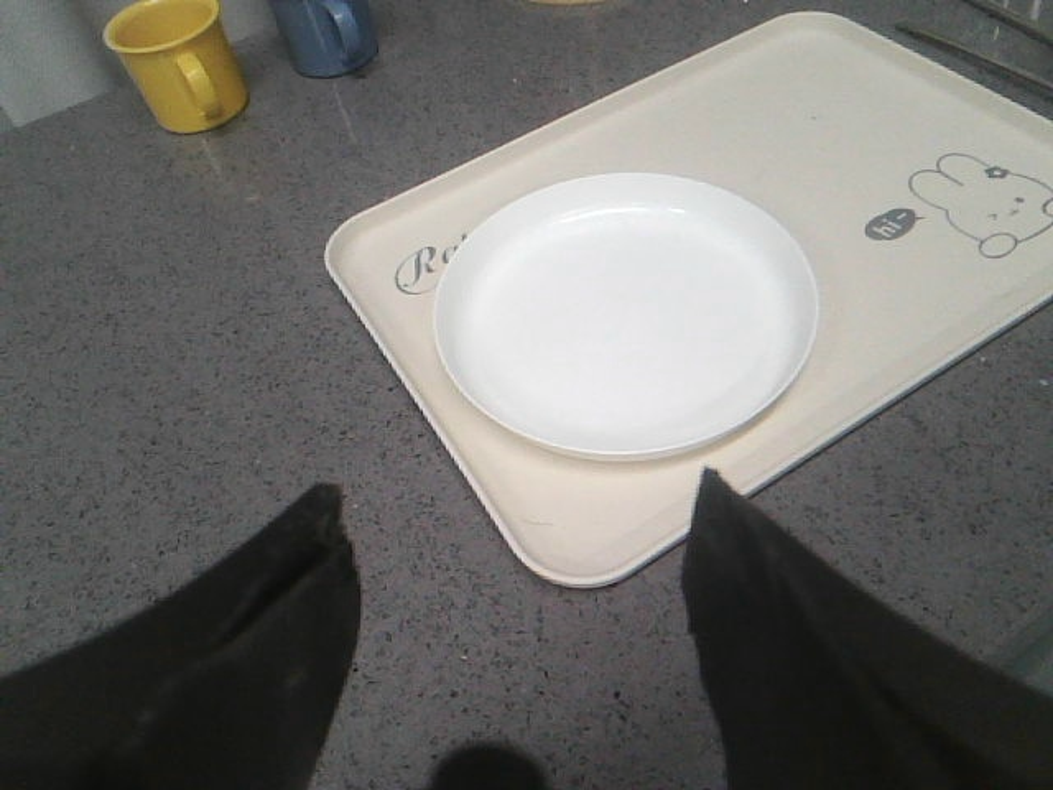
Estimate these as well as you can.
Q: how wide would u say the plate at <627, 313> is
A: 18.1 cm or so.
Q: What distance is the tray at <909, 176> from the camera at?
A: Approximately 44.9 cm.
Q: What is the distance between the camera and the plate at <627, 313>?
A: The camera is 40.6 cm from the plate at <627, 313>.
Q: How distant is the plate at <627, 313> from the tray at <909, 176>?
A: roughly 18.3 cm
